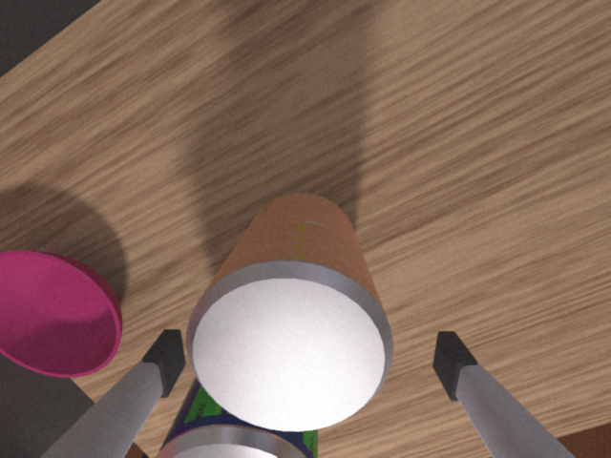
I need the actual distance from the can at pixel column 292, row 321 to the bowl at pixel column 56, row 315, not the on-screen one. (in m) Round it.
0.24 meters
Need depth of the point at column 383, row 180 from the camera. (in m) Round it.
0.19 meters
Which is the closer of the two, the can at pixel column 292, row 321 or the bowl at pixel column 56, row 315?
the can
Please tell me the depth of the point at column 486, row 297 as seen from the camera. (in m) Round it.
0.21 meters
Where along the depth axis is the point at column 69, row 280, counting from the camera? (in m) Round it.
0.21 meters
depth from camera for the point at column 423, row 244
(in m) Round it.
0.20 meters
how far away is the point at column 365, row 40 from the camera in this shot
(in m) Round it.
0.16 meters
